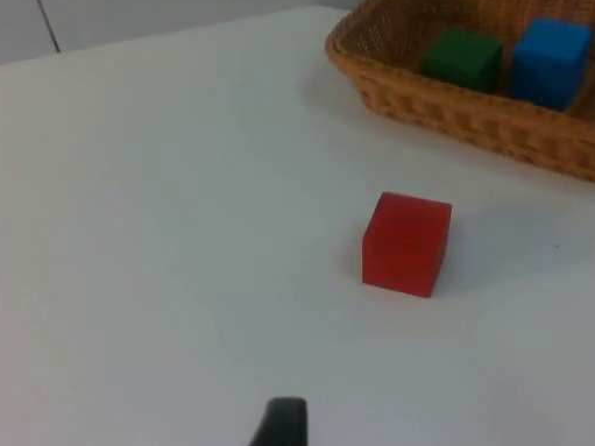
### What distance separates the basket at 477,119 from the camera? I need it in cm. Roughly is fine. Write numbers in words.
fifty-seven centimetres

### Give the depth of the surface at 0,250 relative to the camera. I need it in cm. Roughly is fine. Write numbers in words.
fifty-six centimetres

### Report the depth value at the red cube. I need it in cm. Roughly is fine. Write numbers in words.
forty-seven centimetres

